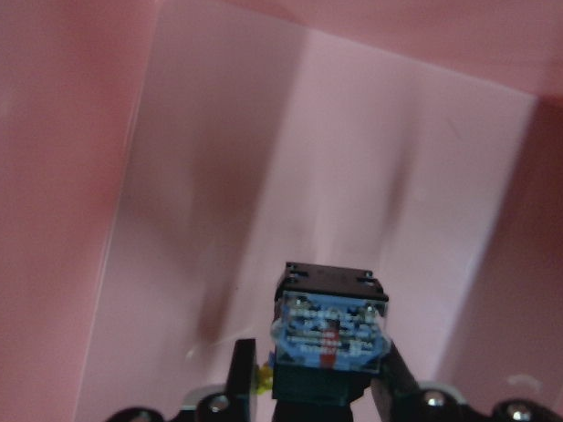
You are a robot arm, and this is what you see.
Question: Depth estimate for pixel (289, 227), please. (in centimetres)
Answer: 17.4 centimetres.

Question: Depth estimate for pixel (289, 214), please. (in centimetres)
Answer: 17.3 centimetres.

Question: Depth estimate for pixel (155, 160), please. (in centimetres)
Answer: 16.9 centimetres.

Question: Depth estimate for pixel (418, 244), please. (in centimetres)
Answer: 17.5 centimetres.

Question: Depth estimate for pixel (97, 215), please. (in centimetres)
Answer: 16.0 centimetres.

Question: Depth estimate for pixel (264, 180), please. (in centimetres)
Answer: 17.0 centimetres.

